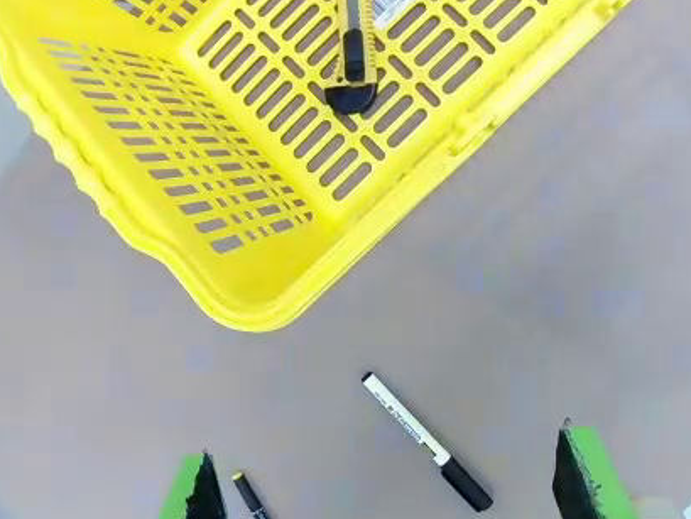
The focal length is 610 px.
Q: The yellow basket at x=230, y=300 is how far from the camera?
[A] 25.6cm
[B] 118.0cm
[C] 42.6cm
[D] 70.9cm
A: [A] 25.6cm
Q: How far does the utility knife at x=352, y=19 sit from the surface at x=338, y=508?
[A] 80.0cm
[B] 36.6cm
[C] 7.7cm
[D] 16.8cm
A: [B] 36.6cm
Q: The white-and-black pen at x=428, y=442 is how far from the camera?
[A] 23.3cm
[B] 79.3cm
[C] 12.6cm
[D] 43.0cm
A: [D] 43.0cm
